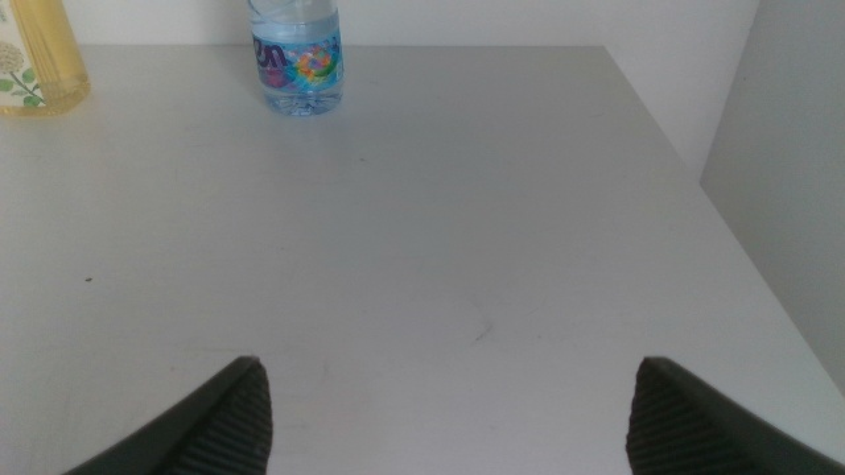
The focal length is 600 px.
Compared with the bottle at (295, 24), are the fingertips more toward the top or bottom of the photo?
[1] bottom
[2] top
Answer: [1]
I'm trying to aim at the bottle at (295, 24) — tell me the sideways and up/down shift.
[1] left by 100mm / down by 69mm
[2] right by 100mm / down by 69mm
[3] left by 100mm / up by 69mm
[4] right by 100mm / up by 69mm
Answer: [3]
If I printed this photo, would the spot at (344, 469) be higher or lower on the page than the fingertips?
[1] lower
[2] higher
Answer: [1]
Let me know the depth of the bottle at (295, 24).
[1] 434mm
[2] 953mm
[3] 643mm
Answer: [1]
